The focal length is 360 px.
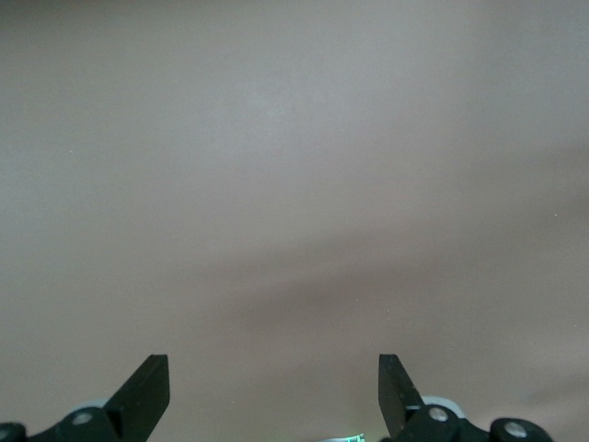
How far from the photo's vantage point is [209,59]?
572mm

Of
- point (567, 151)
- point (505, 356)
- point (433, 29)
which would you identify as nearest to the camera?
point (433, 29)

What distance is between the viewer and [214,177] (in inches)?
23.90

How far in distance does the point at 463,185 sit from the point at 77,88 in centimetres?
66.5

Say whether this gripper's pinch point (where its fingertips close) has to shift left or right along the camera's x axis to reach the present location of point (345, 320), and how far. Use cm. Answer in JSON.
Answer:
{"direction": "right", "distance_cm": 9.9}

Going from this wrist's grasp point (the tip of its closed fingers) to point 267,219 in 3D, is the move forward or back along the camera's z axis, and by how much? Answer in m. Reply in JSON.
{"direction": "forward", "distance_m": 0.457}

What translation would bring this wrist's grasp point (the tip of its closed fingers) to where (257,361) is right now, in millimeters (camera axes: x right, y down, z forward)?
(-65, 194, 504)

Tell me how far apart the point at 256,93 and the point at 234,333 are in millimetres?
426

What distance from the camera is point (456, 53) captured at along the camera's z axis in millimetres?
575

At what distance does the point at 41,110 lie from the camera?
58.2cm

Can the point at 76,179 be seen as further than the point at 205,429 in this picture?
No

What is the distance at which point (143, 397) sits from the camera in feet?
0.411

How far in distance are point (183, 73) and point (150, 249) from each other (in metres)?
0.303

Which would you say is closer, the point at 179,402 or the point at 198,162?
the point at 198,162

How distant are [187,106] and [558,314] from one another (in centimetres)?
76.3

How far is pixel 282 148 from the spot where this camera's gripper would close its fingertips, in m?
0.475

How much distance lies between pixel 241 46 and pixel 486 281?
1.928 ft

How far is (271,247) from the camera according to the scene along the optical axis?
630 mm

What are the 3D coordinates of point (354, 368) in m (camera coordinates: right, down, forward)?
(0.109, 0.272, 0.674)

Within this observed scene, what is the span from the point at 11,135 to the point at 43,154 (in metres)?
0.057

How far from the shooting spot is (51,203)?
61.0 cm

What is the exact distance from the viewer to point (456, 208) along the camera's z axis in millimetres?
622

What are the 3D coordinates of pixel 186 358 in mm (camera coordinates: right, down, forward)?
(-208, 250, 666)

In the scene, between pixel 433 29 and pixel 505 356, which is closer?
pixel 433 29

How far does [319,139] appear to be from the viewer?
1.961 feet

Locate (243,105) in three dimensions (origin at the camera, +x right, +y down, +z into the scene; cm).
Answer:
(-8.9, -19.7, 58.6)

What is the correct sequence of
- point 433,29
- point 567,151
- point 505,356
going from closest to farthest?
1. point 433,29
2. point 567,151
3. point 505,356
